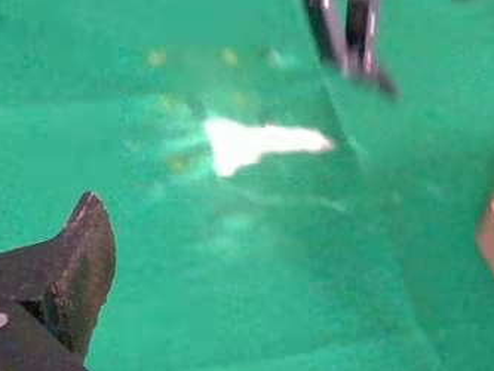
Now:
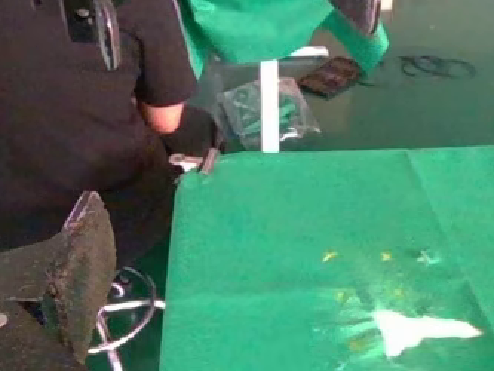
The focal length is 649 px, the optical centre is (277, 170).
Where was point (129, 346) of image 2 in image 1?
out of view
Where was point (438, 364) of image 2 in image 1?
[278, 183]
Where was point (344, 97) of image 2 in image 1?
out of view
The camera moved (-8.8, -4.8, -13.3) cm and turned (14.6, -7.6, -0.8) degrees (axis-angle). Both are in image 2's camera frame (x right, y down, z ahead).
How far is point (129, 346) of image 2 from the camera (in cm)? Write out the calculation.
Same point in image 1: out of view, so can't triangulate
Depth by eye ≈ 115.2 cm
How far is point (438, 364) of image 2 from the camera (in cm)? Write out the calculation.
Same point in image 1: (278, 183)
Lens distortion: small
With the camera's turn undone = (278, 183) rotated by (-14.6, 7.6, 0.8) degrees = (365, 355)
Parallax in x = 365 − 438 = -73 px
Pixels from centre = 365 − 277 = 88 px
Depth = (focal length × move right − pixels from centre × move ahead) / parallax = (649 × (-8.8) − 88 × (-13.3)) / (-73) = (-5711.2 − (-1170.4)) / (-73) = -4540.8 / (-73) = 62.2 cm
